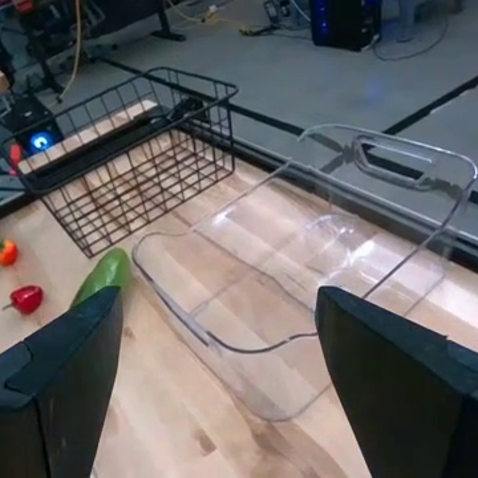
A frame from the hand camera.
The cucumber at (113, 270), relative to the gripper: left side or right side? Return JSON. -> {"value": "left"}
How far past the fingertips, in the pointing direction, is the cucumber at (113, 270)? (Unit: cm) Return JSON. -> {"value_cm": 32.4}
